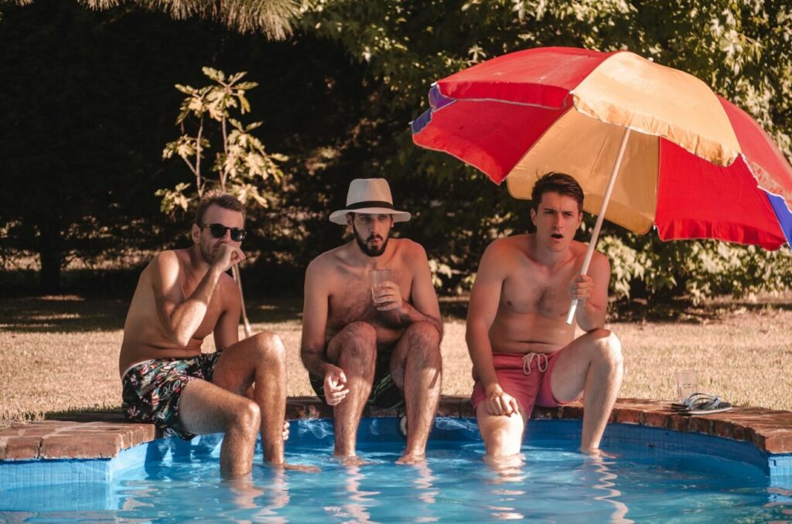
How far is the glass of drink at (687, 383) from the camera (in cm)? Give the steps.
Edges: (679, 369), (682, 403)
True span ≈ 18.7 cm
Apparent span = √((682 - 679)² + (403 - 369)²) = 34 px
Focal length ≈ 1030 px
Distance from the camera = focal length · true span / apparent span = 1030 · 18.7 / 34 = 566.5 cm
